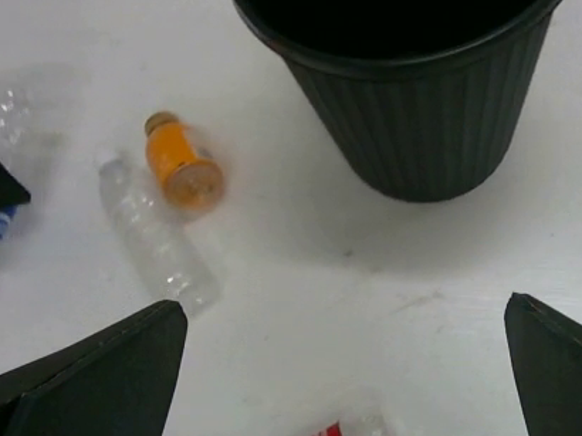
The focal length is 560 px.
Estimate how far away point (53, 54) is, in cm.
72.4
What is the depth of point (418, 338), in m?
0.531
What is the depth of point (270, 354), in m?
0.549
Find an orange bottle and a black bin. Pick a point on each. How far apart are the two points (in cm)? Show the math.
Orange bottle: pixel (188, 175), depth ≈ 55.9 cm
Black bin: pixel (406, 4), depth ≈ 53.3 cm
Difference across the image ≈ 26.9 cm
Depth difference = 55.9 − 53.3 = 2.6 cm
Total distance = √(difference across the image² + depth difference²) = √(26.9² + 2.6²) = 27.0 cm
